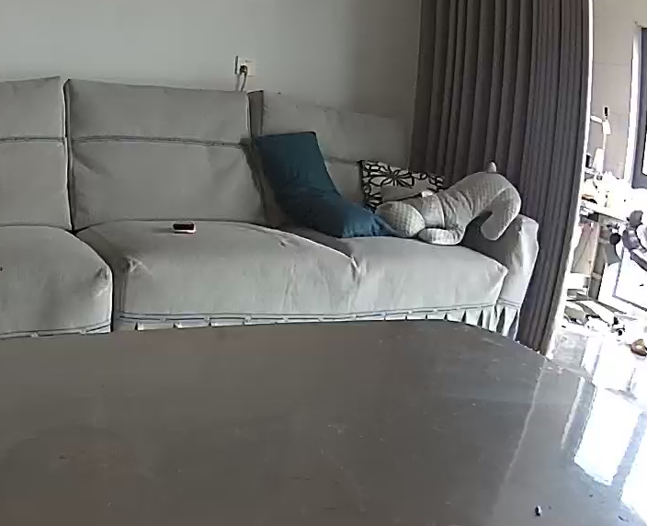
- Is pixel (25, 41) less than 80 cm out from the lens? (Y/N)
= N
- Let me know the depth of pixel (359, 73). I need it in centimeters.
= 272
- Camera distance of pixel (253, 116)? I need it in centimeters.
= 221
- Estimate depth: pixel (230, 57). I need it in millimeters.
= 2310
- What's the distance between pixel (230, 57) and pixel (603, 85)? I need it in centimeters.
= 299
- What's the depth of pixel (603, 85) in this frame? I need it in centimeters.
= 381
